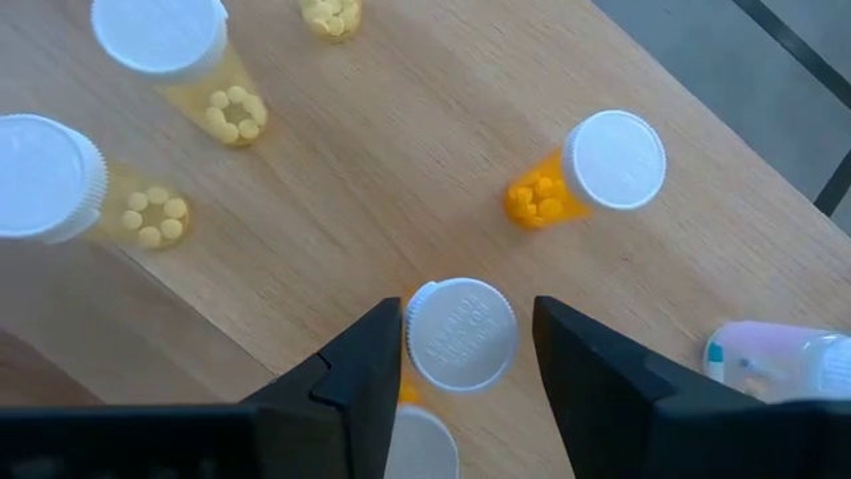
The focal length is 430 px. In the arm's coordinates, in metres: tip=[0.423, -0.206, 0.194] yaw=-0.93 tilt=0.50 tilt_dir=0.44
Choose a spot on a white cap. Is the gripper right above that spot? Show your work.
White cap: at (459, 314)
Where the gripper would land: (476, 313)
Gap right in the picture ≈ -0.006 m
Gap up in the picture ≈ 0.001 m
Picture right, in the arm's axes = (cos(yaw), sin(yaw)) = (cos(-0.93), sin(-0.93)) = (0.598, -0.802)
Picture up, in the arm's axes = (-sin(yaw), cos(yaw)) = (0.802, 0.598)
Move = gap right * picture right + gap up * picture up = -0.006 * (0.598, -0.802) + 0.001 * (0.802, 0.598) = (-0.003, 0.005) m
Target = tip + move = (0.423, -0.206) + (-0.003, 0.005) = (0.420, -0.201) m
Length of the move = sqrt((-0.003)^2 + 0.005^2) = 0.006 m
Lined up (within 0.02 m)? 0.006 < 0.02, so yes
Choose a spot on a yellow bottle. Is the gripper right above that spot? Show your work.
Yellow bottle: at (601, 173)
Where the gripper would land: (476, 313)
Gap right in the picture ≈ 0.031 m
Gap up in the picture ≈ 0.034 m
Picture right, in the arm's axes = (cos(yaw), sin(yaw)) = (cos(-0.93), sin(-0.93)) = (0.598, -0.802)
Picture up, in the arm's axes = (-sin(yaw), cos(yaw)) = (0.802, 0.598)
Move = gap right * picture right + gap up * picture up = 0.031 * (0.598, -0.802) + 0.034 * (0.802, 0.598) = (0.046, -0.005) m
Target = tip + move = (0.423, -0.206) + (0.046, -0.005) = (0.469, -0.211) m
Length of the move = sqrt(0.046^2 + (-0.005)^2) = 0.046 m
Lined up (within 0.02 m)? 0.046 >= 0.02, so no
